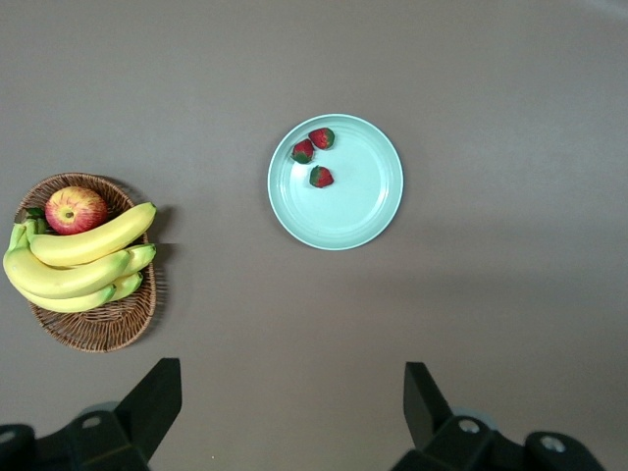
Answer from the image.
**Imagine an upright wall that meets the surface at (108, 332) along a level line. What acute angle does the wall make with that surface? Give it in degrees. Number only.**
55

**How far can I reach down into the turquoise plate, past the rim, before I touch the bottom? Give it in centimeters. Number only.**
1.8

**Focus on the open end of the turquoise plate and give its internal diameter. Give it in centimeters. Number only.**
18.8

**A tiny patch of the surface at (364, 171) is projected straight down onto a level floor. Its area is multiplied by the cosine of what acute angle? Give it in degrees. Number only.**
3

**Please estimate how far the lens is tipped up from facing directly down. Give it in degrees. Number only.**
8

